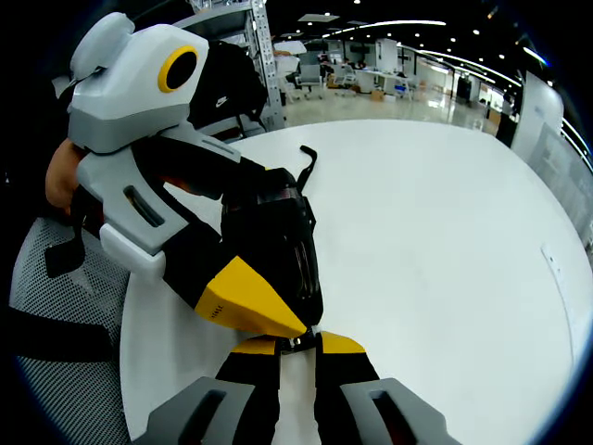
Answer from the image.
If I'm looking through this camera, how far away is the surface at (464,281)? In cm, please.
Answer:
Around 13.1cm
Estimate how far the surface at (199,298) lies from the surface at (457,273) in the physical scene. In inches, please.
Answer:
Around 7.9in
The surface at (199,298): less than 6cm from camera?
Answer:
No
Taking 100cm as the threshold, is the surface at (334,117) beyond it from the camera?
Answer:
Yes
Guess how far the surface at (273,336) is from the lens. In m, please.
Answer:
Around 0.097m
